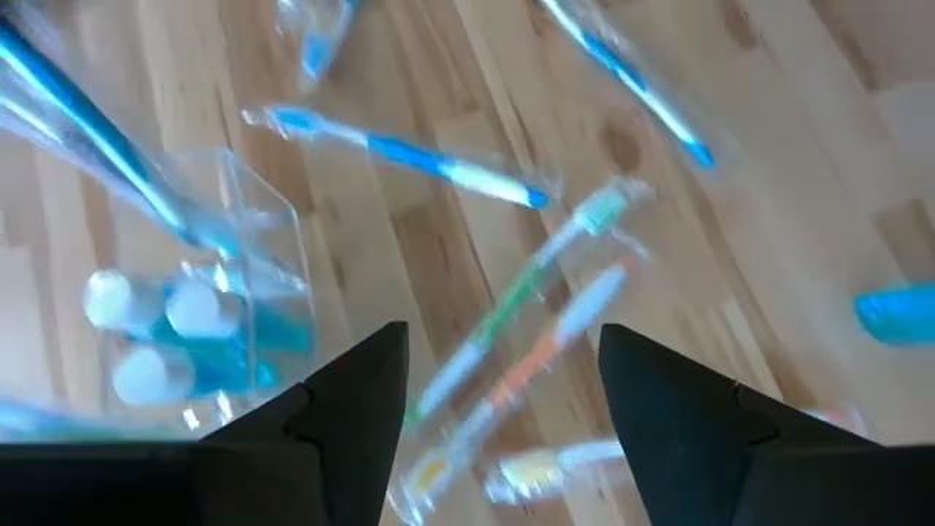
For a vector drawn from the blue toothbrush at pixel (294,122) to the small blue bottle at pixel (894,311) in image coordinates, does its horizontal component point left or right? -> Right.
If x-coordinates increased from the right edge toward the left edge, would the small blue bottle at pixel (894,311) have a lower x-coordinate than the blue toothbrush at pixel (294,122)? -> Yes.
A curtain is raised over the photo from its bottom edge. Which of the blue toothbrush at pixel (294,122) or the small blue bottle at pixel (894,311) gets covered first? -> The small blue bottle.
Calling sorted(objects, key=lambda o: o.y) on pixel coordinates with y pointing down, which is first, the blue toothbrush at pixel (294,122) or the small blue bottle at pixel (894,311)? -> The blue toothbrush.
